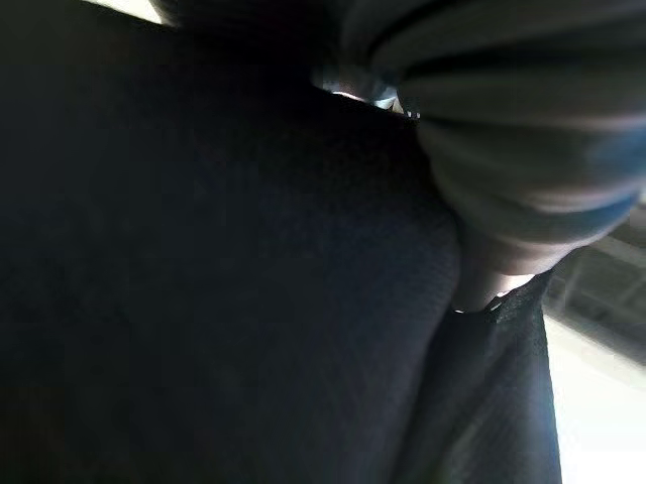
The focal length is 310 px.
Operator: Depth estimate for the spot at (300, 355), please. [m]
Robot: 0.068 m
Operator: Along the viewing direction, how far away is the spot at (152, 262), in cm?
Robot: 7.4 cm
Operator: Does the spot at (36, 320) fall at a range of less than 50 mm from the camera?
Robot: Nope
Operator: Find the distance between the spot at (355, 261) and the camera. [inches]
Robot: 2.8 in
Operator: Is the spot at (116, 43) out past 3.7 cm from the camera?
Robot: Yep
